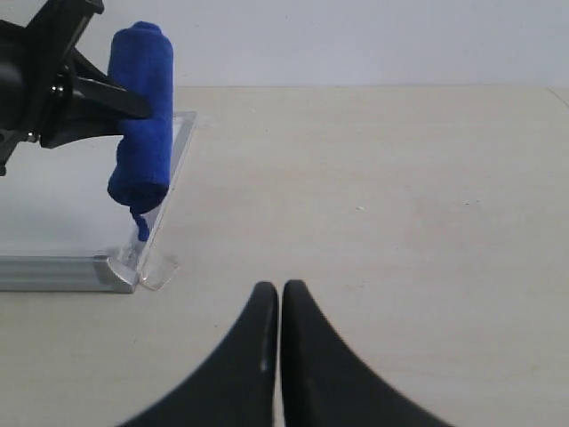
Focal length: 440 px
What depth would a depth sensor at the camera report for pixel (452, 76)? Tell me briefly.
The camera sees pixel (452, 76) at a depth of 65.0 cm.
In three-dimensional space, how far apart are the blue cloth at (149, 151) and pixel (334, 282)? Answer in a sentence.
The real-world distance between the blue cloth at (149, 151) and pixel (334, 282) is approximately 17.3 cm.
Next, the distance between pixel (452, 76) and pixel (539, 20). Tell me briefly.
The 3D distance between pixel (452, 76) and pixel (539, 20) comes to 12.9 cm.
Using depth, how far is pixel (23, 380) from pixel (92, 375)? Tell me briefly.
Between pixel (23, 380) and pixel (92, 375), the distance is 4.3 cm.
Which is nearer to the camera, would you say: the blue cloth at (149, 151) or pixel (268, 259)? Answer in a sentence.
In the depth comparison of the blue cloth at (149, 151) and pixel (268, 259), the closer one is the blue cloth at (149, 151).
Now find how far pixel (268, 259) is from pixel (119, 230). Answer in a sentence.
Measured in 3D, the distance from pixel (119, 230) to pixel (268, 259) is 13.8 cm.
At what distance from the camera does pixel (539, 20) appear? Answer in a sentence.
From the look of it, pixel (539, 20) is 60.7 cm from the camera.
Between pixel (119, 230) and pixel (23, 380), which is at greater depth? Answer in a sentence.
Between pixel (119, 230) and pixel (23, 380), the more distant from the lens is pixel (119, 230).
